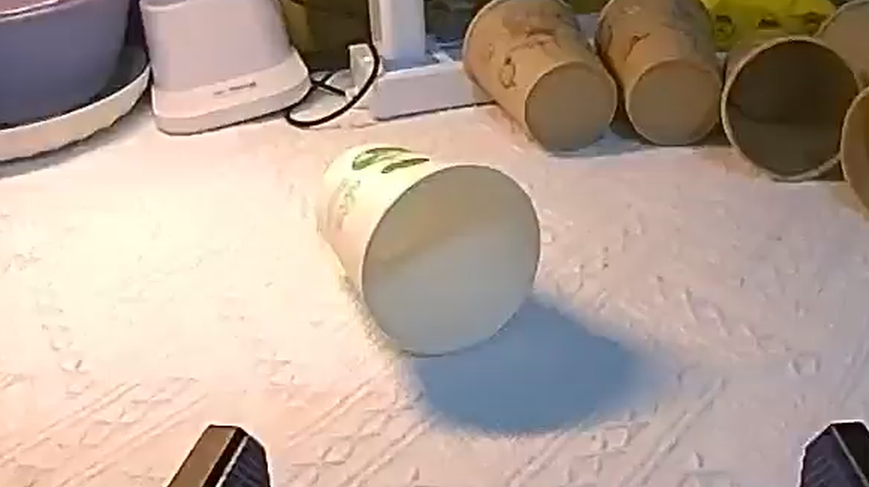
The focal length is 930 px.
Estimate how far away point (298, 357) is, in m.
0.336
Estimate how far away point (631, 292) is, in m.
0.370
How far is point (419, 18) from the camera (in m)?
0.545
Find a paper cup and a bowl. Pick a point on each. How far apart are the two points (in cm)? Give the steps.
Paper cup: pixel (437, 247), depth ≈ 32.3 cm
Bowl: pixel (29, 66), depth ≈ 48.3 cm
Gap in the image plane ≈ 28.1 cm
Depth gap = 48.3 − 32.3 = 16.0 cm
Total distance = √(gap in the image plane² + depth gap²) = √(28.1² + 16.0²) = 32.3 cm
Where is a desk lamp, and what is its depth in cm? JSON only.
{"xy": [220, 51], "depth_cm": 55.9}
